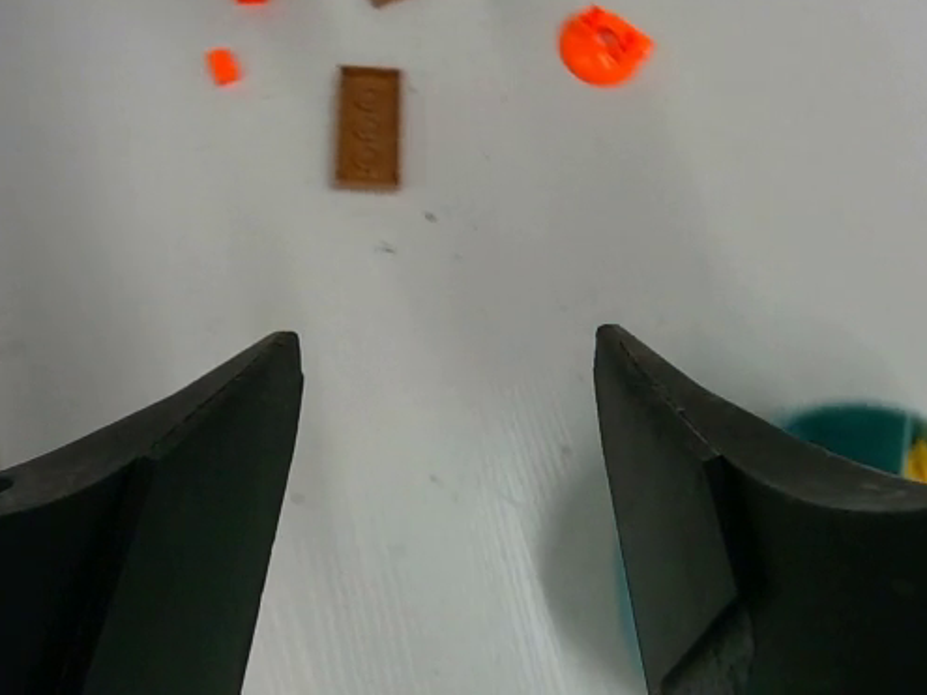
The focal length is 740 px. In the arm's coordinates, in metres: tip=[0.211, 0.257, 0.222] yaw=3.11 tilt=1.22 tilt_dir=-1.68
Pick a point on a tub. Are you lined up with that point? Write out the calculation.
Tub: pixel (890, 443)
Where the gripper would land if lowered straight down: (368, 438)
Offset right in the picture ≈ 0.192 m
Offset up in the picture ≈ -0.008 m
Picture right, in the arm's axes = (cos(yaw), sin(yaw)) = (cos(3.11), sin(3.11)) = (-1.000, 0.032)
Picture up, in the arm's axes = (-sin(yaw), cos(yaw)) = (-0.032, -1.000)
Move = offset right × picture right + offset up × picture up = 0.192 × (-1.000, 0.032) + (-0.008) × (-0.032, -1.000) = (-0.192, 0.014) m
New position = tip + move = (0.211, 0.257) + (-0.192, 0.014) = (0.019, 0.271) m
Length of the move = √((-0.192)² + 0.014²) = 0.193 m
Lined up (within 0.02 m)? 0.193 ≥ 0.02, so no
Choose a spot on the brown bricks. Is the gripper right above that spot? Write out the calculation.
Brown bricks: pixel (367, 126)
Where the gripper would land if lowered straight down: (368, 438)
Offset right in the picture ≈ -0.008 m
Offset up in the picture ≈ 0.150 m
Picture right, in the arm's axes = (cos(yaw), sin(yaw)) = (cos(3.11), sin(3.11)) = (-1.000, 0.032)
Picture up, in the arm's axes = (-sin(yaw), cos(yaw)) = (-0.032, -1.000)
Move = offset right × picture right + offset up × picture up = -0.008 × (-1.000, 0.032) + 0.150 × (-0.032, -1.000) = (0.003, -0.150) m
New position = tip + move = (0.211, 0.257) + (0.003, -0.150) = (0.214, 0.107) m
Length of the move = √(0.003² + (-0.150)²) = 0.150 m
Lined up (within 0.02 m)? 0.150 ≥ 0.02, so no
